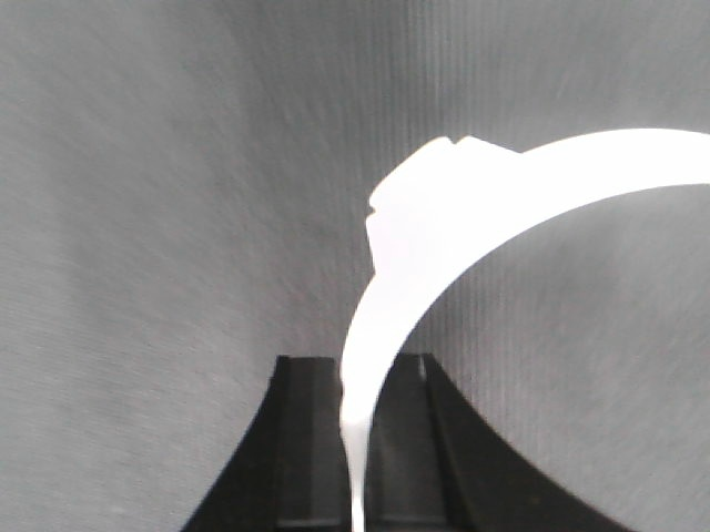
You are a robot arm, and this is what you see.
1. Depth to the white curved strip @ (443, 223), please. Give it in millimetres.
101mm
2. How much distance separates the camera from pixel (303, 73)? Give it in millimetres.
173mm
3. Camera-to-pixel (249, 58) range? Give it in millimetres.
173mm
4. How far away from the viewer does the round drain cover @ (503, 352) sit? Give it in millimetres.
I'd need a view that shows the round drain cover, and this one doesn't.
